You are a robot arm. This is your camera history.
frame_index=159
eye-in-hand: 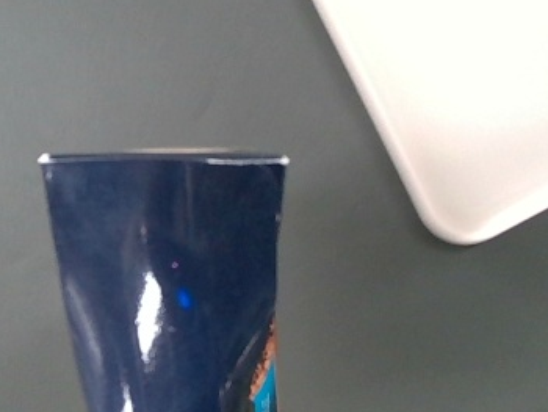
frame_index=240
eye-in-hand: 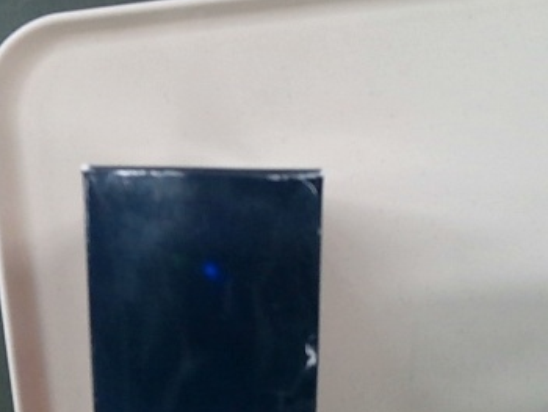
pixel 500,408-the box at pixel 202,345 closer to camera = The box at pixel 202,345.
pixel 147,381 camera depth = 146 mm.
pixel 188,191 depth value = 143 mm.
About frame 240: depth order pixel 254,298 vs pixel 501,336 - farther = Pixel 501,336.
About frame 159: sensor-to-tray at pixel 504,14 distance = 412 mm.
